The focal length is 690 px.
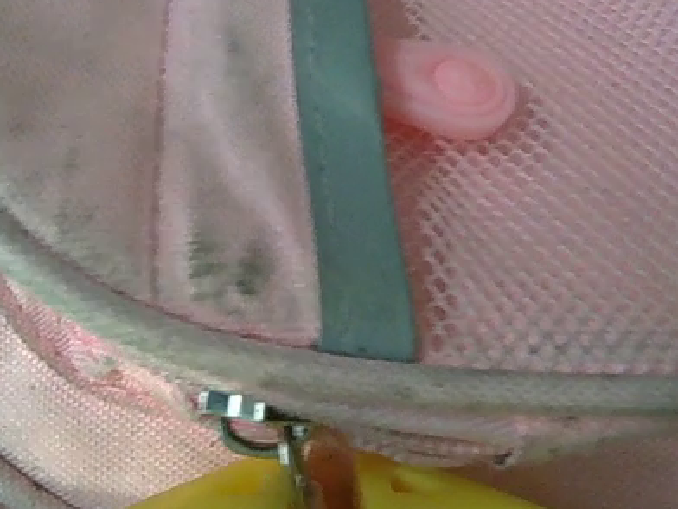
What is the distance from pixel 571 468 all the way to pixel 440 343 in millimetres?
33

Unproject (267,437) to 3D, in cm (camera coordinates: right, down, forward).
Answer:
(-0.9, 2.2, 8.4)

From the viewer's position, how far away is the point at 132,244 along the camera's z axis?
0.253 ft

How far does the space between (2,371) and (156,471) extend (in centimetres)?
2.6

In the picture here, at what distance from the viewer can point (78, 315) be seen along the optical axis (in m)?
0.072

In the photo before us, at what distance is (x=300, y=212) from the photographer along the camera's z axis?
7.8 cm

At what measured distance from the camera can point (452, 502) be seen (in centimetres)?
7.5

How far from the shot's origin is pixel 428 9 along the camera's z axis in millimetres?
93

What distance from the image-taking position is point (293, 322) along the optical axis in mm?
73

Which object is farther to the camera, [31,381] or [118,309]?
[31,381]

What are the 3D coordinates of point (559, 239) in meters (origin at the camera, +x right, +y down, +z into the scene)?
(0.025, -0.002, 0.080)

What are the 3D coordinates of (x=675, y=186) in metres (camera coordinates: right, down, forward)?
(0.041, -0.008, 0.084)

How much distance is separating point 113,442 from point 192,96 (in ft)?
0.155

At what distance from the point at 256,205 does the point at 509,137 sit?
33 mm

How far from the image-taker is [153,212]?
0.262 ft

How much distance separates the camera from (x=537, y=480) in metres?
0.091

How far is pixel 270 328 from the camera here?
7.3 centimetres
